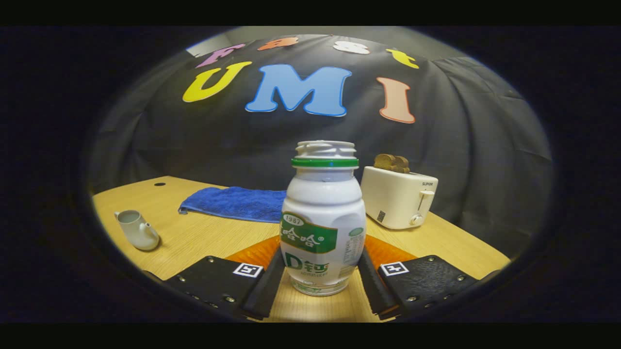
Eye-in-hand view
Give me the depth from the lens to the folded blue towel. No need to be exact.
12 inches
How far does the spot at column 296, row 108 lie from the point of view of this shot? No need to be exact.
16 inches
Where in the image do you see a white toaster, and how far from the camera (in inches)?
column 398, row 196, 11 inches
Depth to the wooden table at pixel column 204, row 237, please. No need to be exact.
8 inches
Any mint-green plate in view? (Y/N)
N
